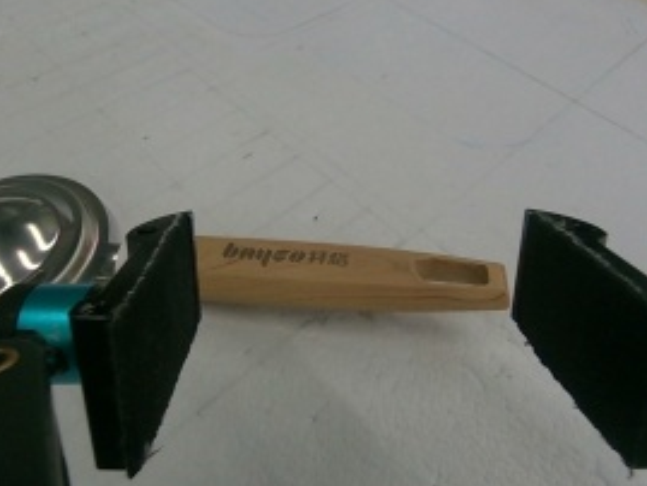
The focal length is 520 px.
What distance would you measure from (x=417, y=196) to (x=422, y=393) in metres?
0.082

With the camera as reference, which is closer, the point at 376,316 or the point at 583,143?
the point at 376,316

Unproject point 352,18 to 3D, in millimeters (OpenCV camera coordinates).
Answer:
(16, -127, 290)

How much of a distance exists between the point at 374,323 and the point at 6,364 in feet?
0.414

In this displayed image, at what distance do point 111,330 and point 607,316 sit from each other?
2.79 inches

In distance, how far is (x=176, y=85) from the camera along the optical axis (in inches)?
9.47

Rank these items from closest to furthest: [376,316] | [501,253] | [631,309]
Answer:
[631,309], [376,316], [501,253]

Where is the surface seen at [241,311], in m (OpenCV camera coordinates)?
(-0.027, 0.023, 0.173)

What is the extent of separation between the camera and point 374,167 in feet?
0.720

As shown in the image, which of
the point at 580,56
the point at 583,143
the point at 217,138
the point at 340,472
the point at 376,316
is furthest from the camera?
the point at 580,56

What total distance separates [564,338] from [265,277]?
0.088 metres

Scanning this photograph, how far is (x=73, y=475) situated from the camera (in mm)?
138

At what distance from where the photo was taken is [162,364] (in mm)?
82

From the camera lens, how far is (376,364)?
167 mm

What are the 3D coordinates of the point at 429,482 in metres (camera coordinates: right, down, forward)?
(0.029, 0.066, 0.147)

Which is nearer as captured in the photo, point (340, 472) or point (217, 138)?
point (340, 472)

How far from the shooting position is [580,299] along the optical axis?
0.282 feet

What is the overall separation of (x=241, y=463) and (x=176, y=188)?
10.6cm

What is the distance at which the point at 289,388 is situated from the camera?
15.9 cm

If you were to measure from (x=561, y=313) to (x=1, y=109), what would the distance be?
234 millimetres

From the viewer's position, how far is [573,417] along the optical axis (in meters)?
0.162

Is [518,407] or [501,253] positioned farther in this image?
[501,253]

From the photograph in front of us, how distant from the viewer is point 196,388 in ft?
0.512
